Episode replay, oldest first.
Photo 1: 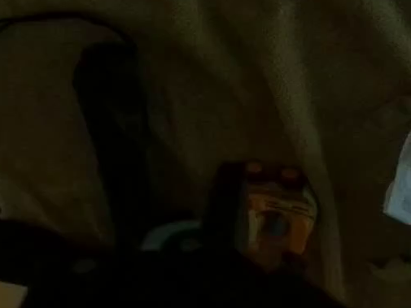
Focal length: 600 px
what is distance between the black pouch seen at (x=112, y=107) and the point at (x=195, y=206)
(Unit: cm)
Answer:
17.9 cm
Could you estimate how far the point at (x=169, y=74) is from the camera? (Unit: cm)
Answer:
65.0 cm
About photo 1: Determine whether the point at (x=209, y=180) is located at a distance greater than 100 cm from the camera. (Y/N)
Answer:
N
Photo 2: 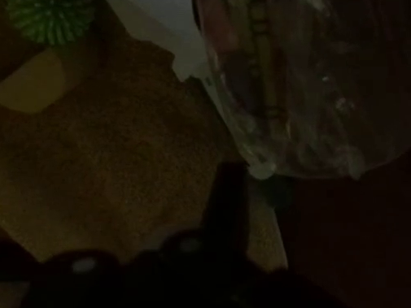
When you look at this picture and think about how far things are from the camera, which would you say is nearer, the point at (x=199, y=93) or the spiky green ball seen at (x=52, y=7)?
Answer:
the spiky green ball seen at (x=52, y=7)
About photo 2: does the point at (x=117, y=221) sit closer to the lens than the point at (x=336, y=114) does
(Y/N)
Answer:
N
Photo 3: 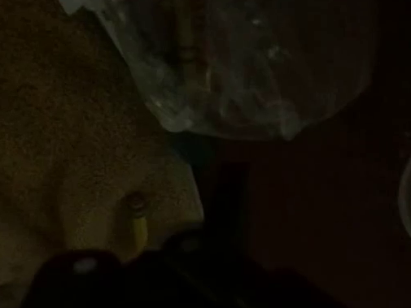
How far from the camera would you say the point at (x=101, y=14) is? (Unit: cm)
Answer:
23.9 cm
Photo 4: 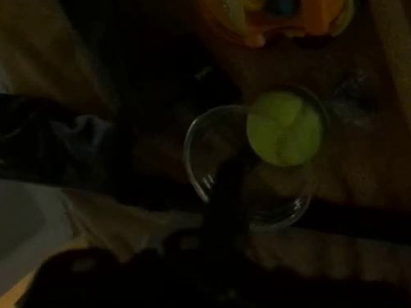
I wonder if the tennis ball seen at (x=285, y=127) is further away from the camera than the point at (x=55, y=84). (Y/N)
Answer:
N
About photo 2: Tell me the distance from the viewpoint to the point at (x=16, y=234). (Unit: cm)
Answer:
39.9 cm
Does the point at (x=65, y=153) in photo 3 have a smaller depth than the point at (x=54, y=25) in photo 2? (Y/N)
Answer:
N
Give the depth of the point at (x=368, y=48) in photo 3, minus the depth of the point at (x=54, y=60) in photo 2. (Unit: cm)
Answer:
-5.4 cm
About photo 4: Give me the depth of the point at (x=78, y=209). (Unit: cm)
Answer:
69.0 cm
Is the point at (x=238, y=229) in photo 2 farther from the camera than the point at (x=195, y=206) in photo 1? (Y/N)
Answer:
N
